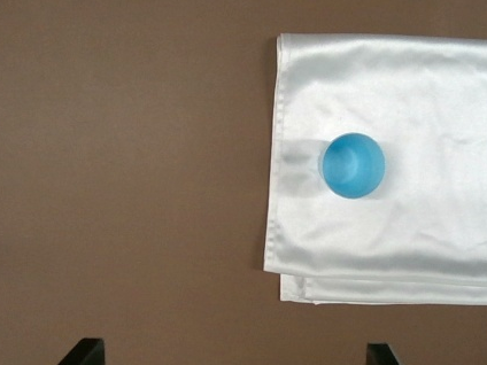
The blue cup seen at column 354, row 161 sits 39 centimeters from the gripper's fingertips.
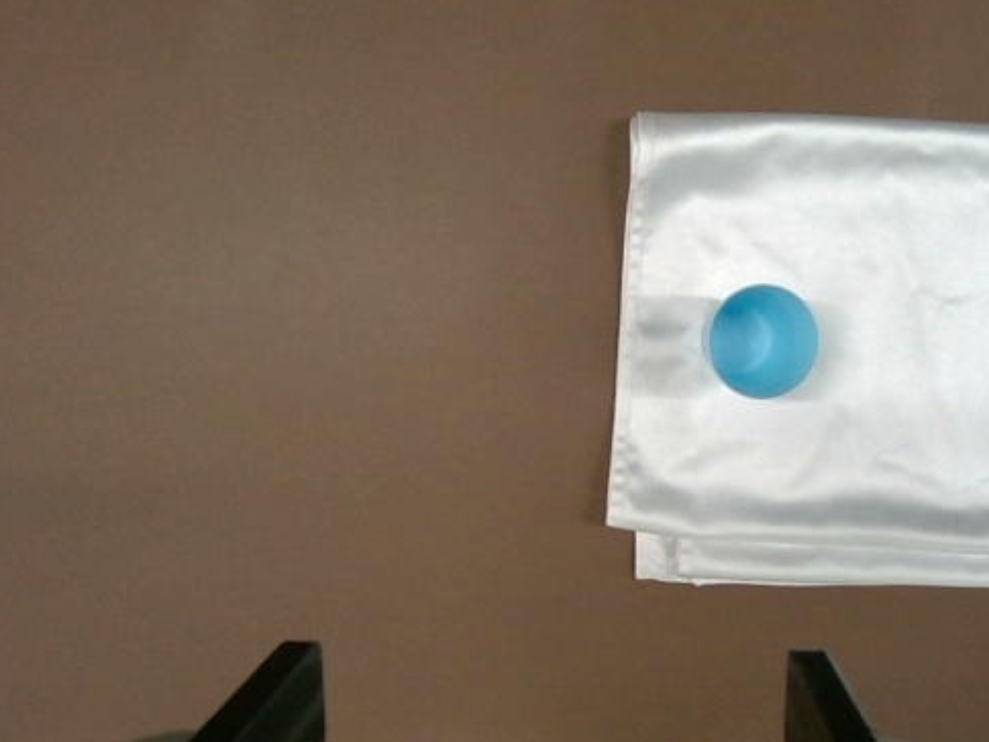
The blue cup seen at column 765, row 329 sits 40 centimeters from the gripper's fingertips.
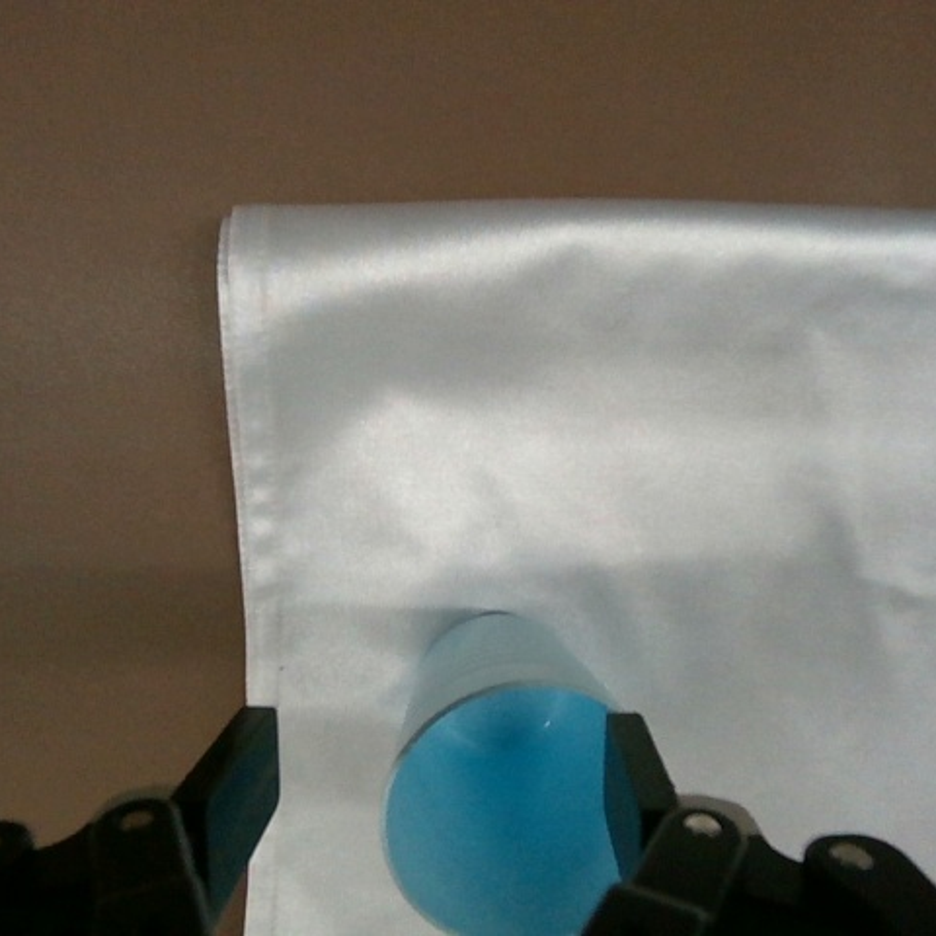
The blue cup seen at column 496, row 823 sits 9 centimeters from the gripper's fingertips.
